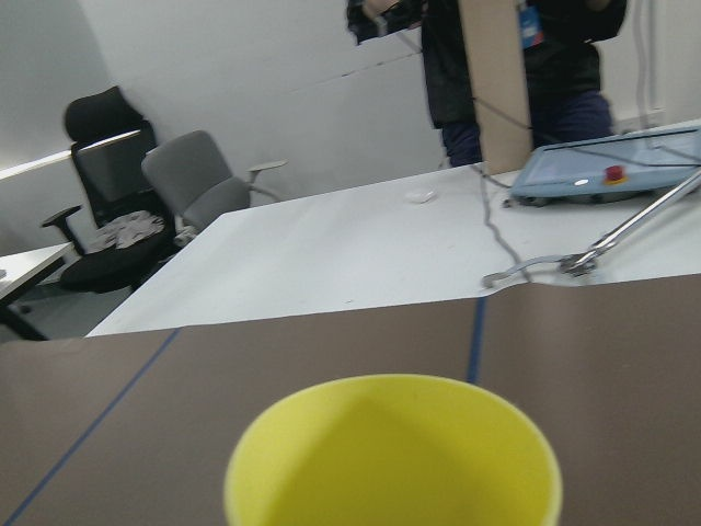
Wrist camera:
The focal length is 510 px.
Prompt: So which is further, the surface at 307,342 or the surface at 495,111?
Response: The surface at 495,111.

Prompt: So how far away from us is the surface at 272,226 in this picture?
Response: About 1007 mm.

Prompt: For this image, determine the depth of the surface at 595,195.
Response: About 738 mm.

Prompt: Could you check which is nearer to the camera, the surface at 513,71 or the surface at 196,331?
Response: The surface at 196,331.

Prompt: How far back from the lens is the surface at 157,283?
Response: About 946 mm.

